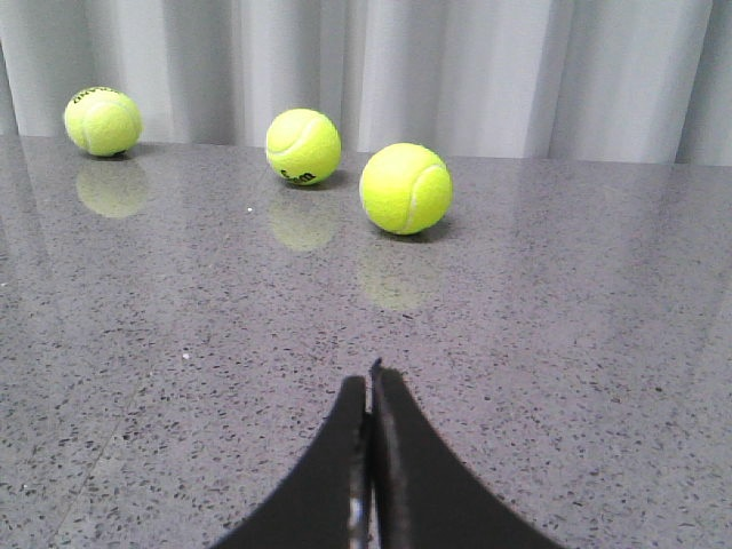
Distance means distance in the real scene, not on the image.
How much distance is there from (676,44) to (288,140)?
16.76 inches

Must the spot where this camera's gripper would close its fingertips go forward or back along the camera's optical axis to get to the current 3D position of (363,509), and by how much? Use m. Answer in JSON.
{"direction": "back", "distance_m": 0.048}

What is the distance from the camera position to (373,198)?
0.399 meters

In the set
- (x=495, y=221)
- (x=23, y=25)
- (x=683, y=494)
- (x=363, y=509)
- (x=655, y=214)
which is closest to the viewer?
(x=363, y=509)

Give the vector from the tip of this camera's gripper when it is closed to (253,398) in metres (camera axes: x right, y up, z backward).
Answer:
(-0.051, -0.028, -0.131)

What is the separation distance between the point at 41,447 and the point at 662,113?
660 millimetres

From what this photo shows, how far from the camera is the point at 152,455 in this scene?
21.5cm

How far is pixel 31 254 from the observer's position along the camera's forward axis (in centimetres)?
36.5

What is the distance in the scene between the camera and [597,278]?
0.373 m

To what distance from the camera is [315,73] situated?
0.641 m

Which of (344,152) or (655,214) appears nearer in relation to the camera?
(655,214)

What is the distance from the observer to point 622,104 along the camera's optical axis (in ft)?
2.082

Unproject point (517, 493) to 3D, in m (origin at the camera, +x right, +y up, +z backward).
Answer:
(0.057, -0.085, -0.207)

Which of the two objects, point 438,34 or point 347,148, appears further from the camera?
point 347,148

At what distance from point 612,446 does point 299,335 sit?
0.153m

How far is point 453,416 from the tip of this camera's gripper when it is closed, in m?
0.136

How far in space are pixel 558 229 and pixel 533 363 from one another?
199 mm

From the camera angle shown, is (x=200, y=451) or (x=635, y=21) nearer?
(x=200, y=451)

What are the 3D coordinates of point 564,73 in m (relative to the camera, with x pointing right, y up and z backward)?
(0.225, 0.209, -0.631)

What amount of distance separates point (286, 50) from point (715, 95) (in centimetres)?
47.9

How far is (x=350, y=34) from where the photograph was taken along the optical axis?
613mm

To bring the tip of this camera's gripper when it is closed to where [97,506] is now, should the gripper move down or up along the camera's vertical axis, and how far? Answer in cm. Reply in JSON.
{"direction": "down", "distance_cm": 5.1}

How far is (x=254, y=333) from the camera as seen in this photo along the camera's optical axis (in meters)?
0.293

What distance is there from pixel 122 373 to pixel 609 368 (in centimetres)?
23.3

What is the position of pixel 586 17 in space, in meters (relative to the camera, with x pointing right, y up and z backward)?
(0.238, 0.259, -0.603)

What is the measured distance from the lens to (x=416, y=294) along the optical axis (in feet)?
1.117

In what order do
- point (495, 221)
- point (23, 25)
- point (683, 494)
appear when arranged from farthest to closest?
point (23, 25), point (495, 221), point (683, 494)
